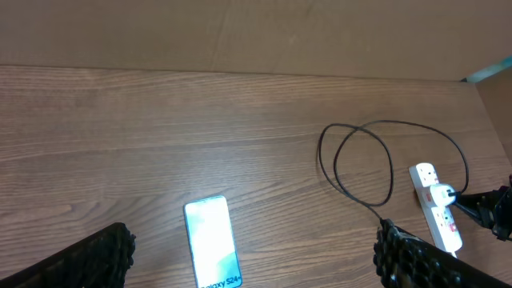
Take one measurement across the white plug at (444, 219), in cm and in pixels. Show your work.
True size ≈ 20.6 cm
Edges: (425, 163), (455, 250)
Size in the image = √((455 - 425)² + (250 - 163)²) = 92 px
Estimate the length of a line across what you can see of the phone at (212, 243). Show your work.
True size ≈ 7.5 cm
Edges: (190, 248), (233, 240)
Size in the image = √((233 - 190)² + (248 - 240)²) = 44 px
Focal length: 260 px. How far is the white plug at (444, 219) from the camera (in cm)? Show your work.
Distance = focal length × true size / size in the image = 260 × 20.6 / 92 = 58.2 cm
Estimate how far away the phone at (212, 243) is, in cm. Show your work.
Distance = focal length × true size / size in the image = 260 × 7.5 / 44 = 44.3 cm
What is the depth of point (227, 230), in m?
0.466
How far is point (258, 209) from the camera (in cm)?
50.6
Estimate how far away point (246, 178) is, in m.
0.519
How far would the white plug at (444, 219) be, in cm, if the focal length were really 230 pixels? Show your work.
Distance = focal length × true size / size in the image = 230 × 20.6 / 92 = 51.5 cm
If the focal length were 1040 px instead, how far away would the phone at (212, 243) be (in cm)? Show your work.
Distance = focal length × true size / size in the image = 1040 × 7.5 / 44 = 177.3 cm
